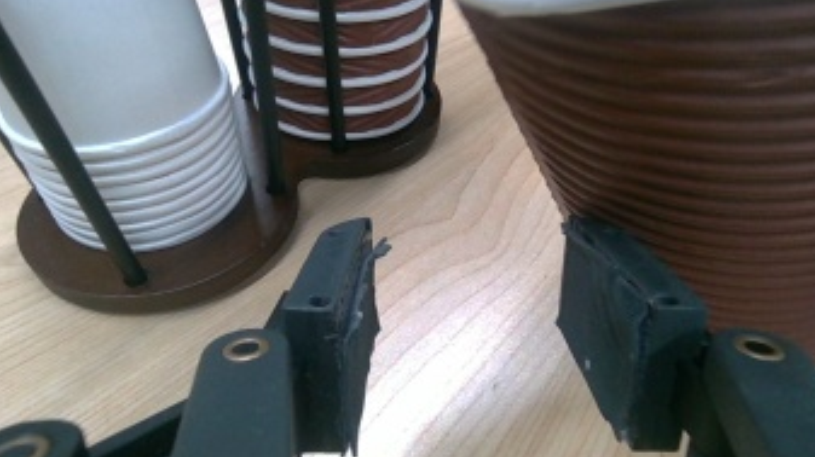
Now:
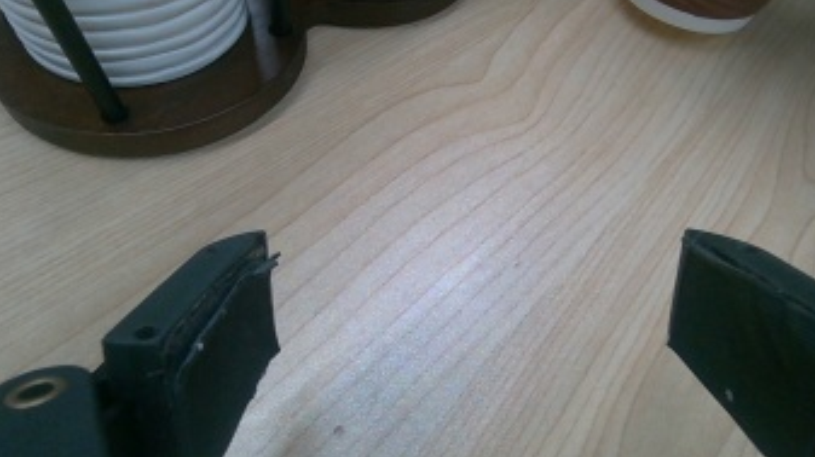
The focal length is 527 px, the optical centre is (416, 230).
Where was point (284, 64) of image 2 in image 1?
[281, 219]
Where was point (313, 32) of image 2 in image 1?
[303, 185]
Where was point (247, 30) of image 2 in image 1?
[247, 191]
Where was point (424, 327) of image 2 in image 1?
[416, 453]
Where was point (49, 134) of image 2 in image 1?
[77, 298]
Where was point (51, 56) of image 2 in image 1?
[82, 232]
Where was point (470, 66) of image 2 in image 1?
[441, 205]
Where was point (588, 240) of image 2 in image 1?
[556, 358]
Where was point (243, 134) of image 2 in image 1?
[246, 283]
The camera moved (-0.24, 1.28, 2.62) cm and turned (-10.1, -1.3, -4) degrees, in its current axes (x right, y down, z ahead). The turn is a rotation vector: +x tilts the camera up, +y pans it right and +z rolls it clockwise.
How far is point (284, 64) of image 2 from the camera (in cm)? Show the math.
Same point in image 1: (281, 219)
Lens distortion: small
Without the rotation = (281, 219) rotated by (10.1, 1.3, 4) degrees = (295, 116)
Disparity in y = 116 - 64 = 52 px
Pixels from centre = 116 - 230 = -114 px
Depth = (focal length · move down - pixels from centre · move ahead) / disparity = (527 · 1.28 - (-114) · 2.62) / 52 = (674.56 - (-298.68)) / 52 = 973.24 / 52 = 18.7 cm
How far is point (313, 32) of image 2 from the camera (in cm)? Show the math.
Same point in image 1: (303, 185)
Lens distortion: small
Without the rotation = (303, 185) rotated by (10.1, 1.3, 4) degrees = (319, 82)
Disparity in y = 82 - 32 = 50 px
Pixels from centre = 82 - 230 = -148 px
Depth = (focal length · move down - pixels from centre · move ahead) / disparity = (527 · 1.28 - (-148) · 2.62) / 50 = (674.56 - (-387.76)) / 50 = 1062.32 / 50 = 21.2 cm
